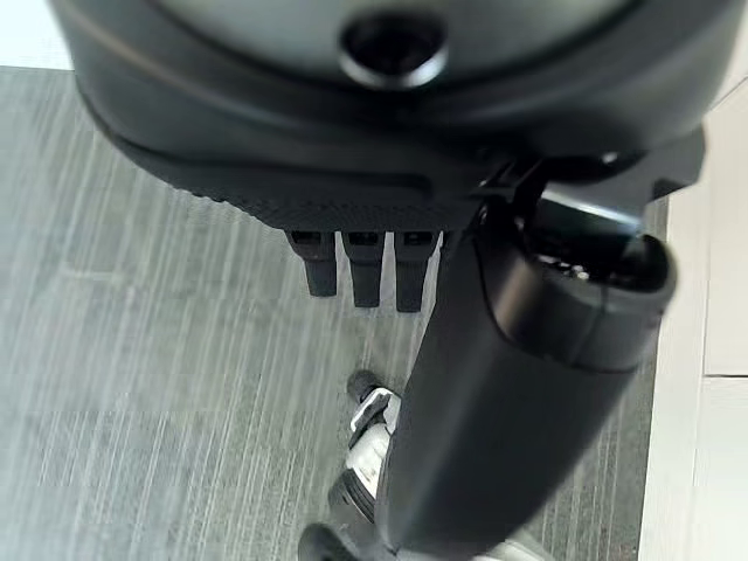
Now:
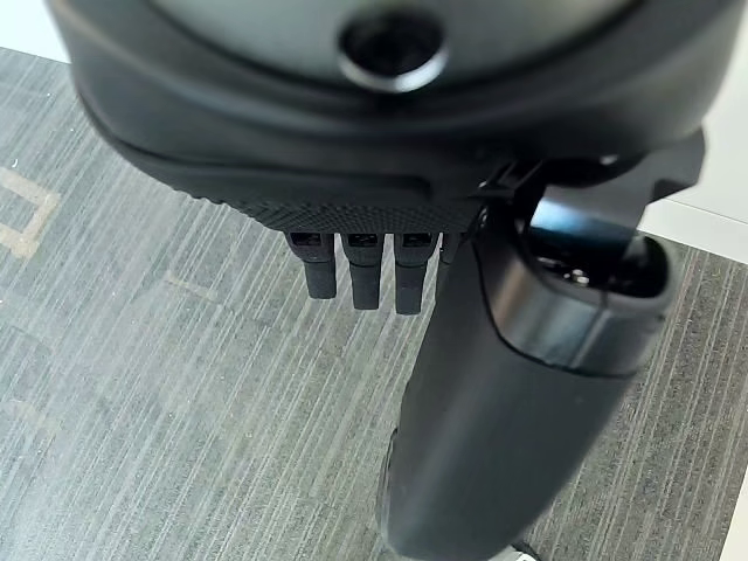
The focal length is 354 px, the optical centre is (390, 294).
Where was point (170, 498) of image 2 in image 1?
[135, 493]
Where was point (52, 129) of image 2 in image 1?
out of view
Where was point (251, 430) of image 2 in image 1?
[204, 404]
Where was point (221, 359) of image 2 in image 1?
[149, 342]
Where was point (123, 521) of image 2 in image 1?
[91, 532]
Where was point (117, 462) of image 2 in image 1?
[66, 475]
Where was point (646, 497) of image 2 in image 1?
hidden
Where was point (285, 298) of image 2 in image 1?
[201, 264]
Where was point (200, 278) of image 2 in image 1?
[100, 263]
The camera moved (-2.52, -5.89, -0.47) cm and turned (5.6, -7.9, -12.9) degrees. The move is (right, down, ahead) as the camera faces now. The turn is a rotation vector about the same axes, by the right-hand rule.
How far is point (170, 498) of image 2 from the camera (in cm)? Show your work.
In image 1: (135, 493)
Lens distortion: small
Corrected for the turn = (135, 493) rotated by (-5.6, 7.9, 12.9) degrees = (153, 464)
Disparity in y = 464 - 498 = -34 px
Pixels from centre = 464 - 294 = 170 px
Depth = (focal length * move down - pixels from centre * move ahead) / disparity = (354 * (-5.89) - 170 * (-0.47)) / (-34) = (-2085.06 - (-79.9)) / (-34) = -2005.16 / (-34) = 59.0 cm
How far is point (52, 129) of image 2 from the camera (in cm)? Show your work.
In image 1: out of view, so can't triangulate
Estimated depth ≈ 80.0 cm
